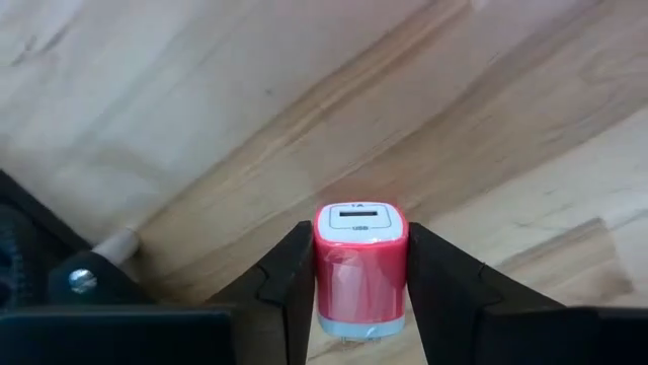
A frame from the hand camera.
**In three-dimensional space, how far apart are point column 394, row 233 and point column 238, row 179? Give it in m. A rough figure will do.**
Approx. 0.06 meters

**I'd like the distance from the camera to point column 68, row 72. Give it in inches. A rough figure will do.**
Approx. 4 inches

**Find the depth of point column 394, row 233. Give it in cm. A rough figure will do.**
Approx. 9 centimeters

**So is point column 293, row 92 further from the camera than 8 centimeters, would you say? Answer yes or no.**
Yes

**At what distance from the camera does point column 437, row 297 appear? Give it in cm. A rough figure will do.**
Approx. 8 centimeters

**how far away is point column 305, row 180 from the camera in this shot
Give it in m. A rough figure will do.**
Approx. 0.12 meters

